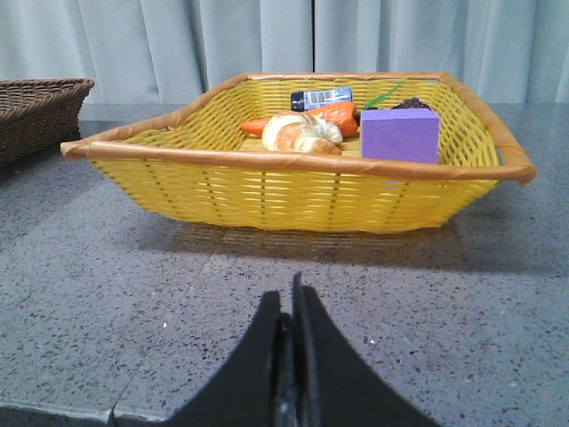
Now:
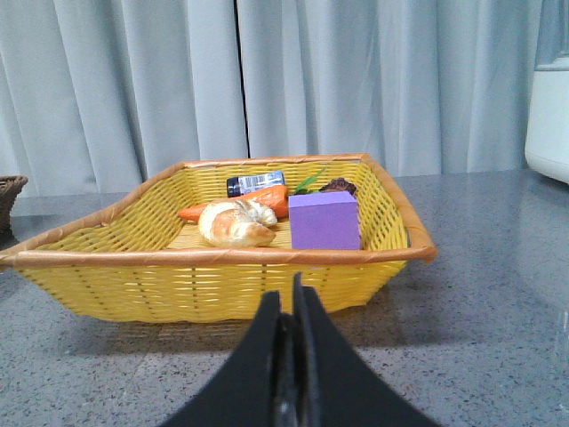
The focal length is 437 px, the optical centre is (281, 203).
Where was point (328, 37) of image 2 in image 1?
out of view
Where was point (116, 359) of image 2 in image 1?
[183, 257]
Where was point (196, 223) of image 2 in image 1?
[258, 137]
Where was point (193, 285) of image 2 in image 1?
[262, 189]
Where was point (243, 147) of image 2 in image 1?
[308, 63]
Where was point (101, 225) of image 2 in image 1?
[168, 129]
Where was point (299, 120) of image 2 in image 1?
[371, 34]
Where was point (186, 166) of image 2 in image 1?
[249, 78]
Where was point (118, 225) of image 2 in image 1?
[183, 131]
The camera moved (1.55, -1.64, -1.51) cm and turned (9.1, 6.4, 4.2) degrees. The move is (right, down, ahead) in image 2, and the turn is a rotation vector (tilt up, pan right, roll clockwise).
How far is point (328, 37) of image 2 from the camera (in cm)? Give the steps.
Match in image 1: out of view, so can't triangulate
Depth: about 70.4 cm
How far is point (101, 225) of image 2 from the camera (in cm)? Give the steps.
Match in image 1: (168, 129)
Lens distortion: small
With the camera's turn undone = (168, 129) rotated by (-9.1, -6.4, -4.2) degrees = (113, 208)
Shift in y = 208 - 225 = -17 px
Pixels from centre = 208 - 203 = 5 px
Depth = (focal length * move down - pixels from centre * move ahead) / shift = (437 * (-1.64) - 5 * (-1.51)) / (-17) = (-716.68 - (-7.55)) / (-17) = -709.13 / (-17) = 41.7 cm
